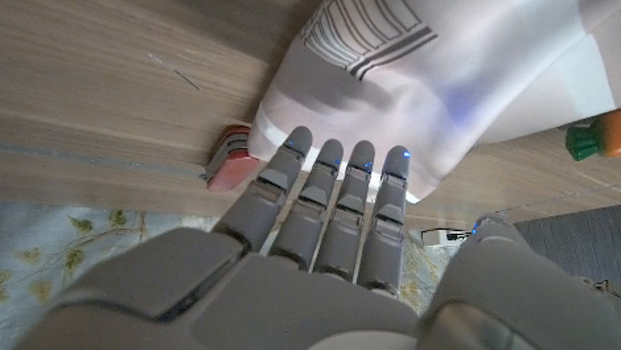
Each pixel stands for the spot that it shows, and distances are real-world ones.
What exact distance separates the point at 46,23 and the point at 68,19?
1.3 cm

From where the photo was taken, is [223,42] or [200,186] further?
[200,186]

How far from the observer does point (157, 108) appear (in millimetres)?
263

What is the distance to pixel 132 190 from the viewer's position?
47.2 centimetres

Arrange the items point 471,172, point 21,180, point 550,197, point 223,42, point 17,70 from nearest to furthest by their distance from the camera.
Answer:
point 223,42
point 17,70
point 471,172
point 21,180
point 550,197

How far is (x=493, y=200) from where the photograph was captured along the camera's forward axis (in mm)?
534

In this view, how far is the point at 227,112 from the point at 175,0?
10.2cm

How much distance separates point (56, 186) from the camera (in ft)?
1.495

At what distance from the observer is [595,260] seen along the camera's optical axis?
4.921 feet

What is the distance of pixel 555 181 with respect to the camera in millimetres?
431

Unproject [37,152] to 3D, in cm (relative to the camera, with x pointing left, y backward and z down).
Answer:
(27.0, -35.0, -1.8)

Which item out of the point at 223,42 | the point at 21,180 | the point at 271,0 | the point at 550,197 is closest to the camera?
the point at 271,0

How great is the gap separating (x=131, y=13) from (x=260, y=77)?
2.86 inches

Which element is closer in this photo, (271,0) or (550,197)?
(271,0)

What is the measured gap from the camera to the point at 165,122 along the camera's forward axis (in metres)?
0.284

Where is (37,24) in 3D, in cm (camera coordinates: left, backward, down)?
(14.1, -18.9, -7.2)

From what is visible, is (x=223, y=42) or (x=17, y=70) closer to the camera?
(x=223, y=42)

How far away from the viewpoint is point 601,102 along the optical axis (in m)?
0.149

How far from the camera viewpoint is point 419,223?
30.29 inches

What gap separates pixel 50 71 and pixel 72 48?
3.5 cm

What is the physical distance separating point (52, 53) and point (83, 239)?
0.451 meters

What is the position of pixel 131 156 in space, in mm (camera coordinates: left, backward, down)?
(187, -355, -16)

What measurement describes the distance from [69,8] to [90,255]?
1.638 feet
